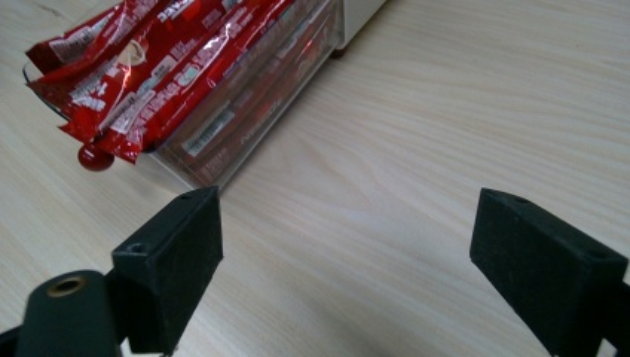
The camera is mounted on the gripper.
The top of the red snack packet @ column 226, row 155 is 36 mm above the table.
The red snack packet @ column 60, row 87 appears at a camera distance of 170 mm.
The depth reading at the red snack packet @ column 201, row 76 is 159 mm.
